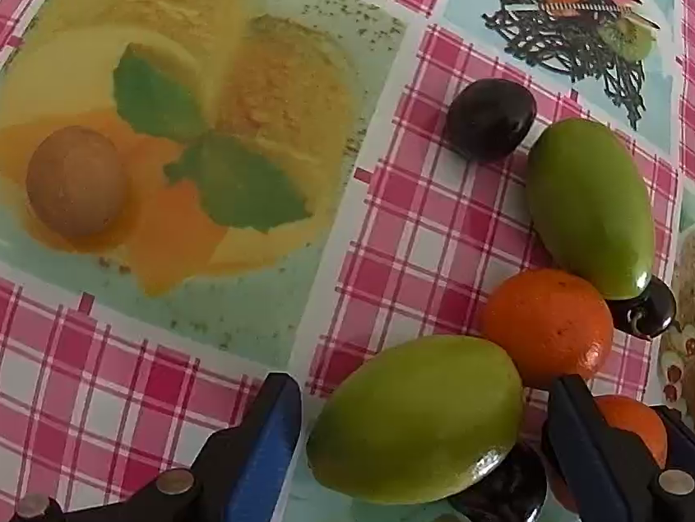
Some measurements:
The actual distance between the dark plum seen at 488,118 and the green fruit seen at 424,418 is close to 3.3in.
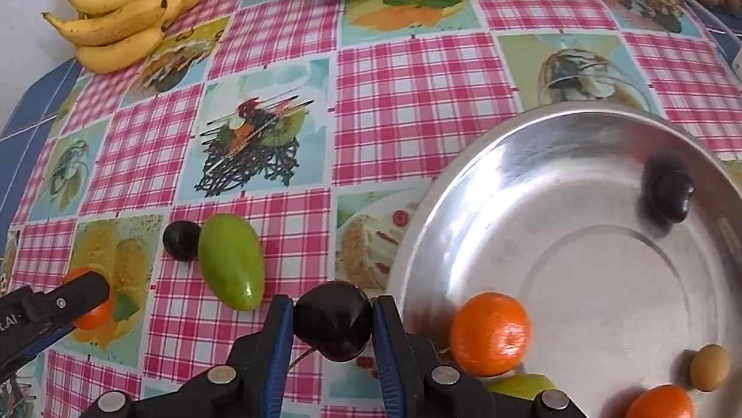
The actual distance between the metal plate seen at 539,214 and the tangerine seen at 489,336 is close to 3.2in.
